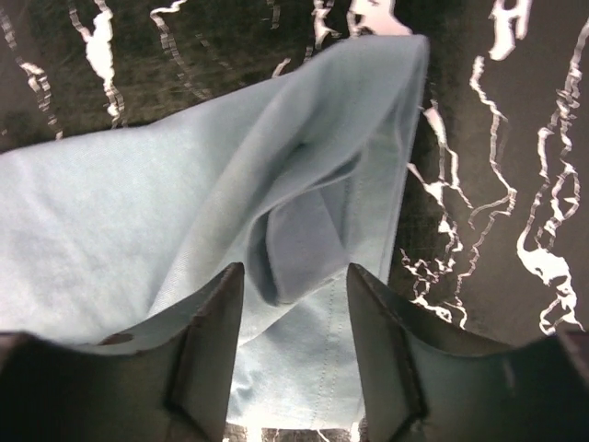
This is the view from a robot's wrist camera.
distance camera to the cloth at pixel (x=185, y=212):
18 cm.
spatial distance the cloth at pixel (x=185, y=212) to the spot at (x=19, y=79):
10 cm.
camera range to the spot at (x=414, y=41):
15 cm.
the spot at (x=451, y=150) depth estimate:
17 cm.
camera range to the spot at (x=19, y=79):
17 cm.
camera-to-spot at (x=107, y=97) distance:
17 cm.
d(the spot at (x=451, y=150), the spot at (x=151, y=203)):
15 cm.
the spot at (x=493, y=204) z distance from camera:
17 cm.
